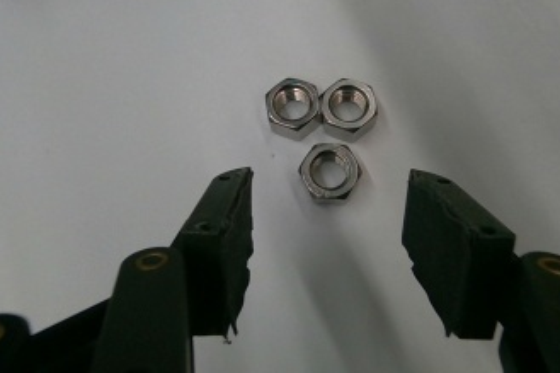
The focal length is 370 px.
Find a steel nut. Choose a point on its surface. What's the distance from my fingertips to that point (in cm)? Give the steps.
Where the fingertips would meet: at (321, 190), depth ≈ 11.2 cm
Steel nut: at (325, 152), depth ≈ 14.3 cm
Forward = object depth - fingertip depth = 14.3 - 11.2 = 3.1 cm
Right of the fingertips ≈ 0.4 cm
Down from the fingertips ≈ -1.3 cm
Straight-line distance = √(forward² + right² + down²) = √(3.1² + 0.4² + (-1.3)²) = 3.4 cm
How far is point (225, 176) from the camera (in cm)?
9.7
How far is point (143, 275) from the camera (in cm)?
6.3
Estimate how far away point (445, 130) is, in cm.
14.7
